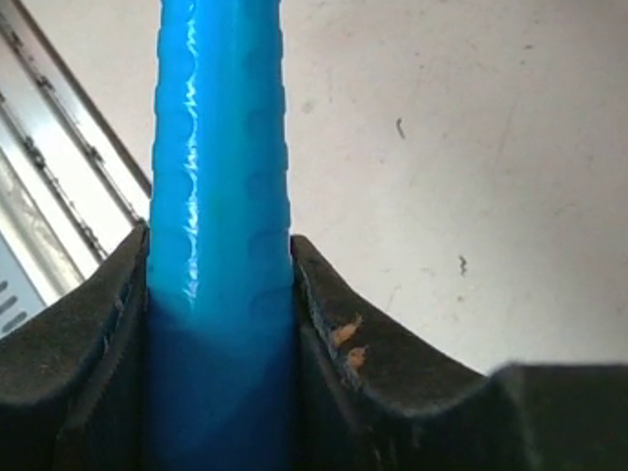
Measured from the camera, the surface at column 42, row 256 sits behind the surface at column 380, row 395 by 35.5 cm.
The camera sees the surface at column 115, row 325 at a depth of 9.3 cm.
The distance between the lens and the surface at column 199, row 238 is 10.3 cm.
Taking depth into account, the surface at column 355, row 132 and the surface at column 115, row 325 are 33.7 cm apart.
